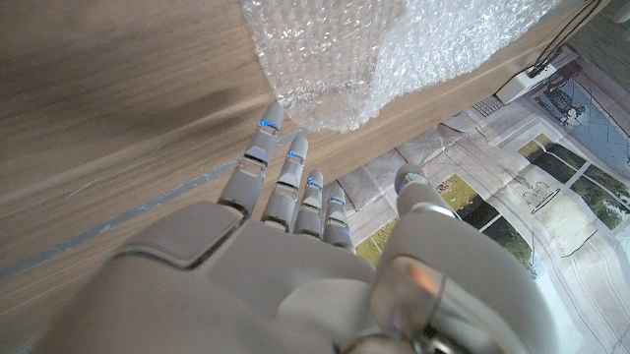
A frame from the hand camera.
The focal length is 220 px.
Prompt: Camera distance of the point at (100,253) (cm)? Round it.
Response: ~27cm

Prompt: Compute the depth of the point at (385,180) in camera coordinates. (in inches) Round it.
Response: ~22in

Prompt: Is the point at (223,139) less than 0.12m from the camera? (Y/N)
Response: N

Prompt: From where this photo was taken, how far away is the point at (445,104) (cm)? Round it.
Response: ~51cm

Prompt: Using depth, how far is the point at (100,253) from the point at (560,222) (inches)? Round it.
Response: ~33in

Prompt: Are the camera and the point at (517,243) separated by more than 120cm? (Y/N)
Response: N

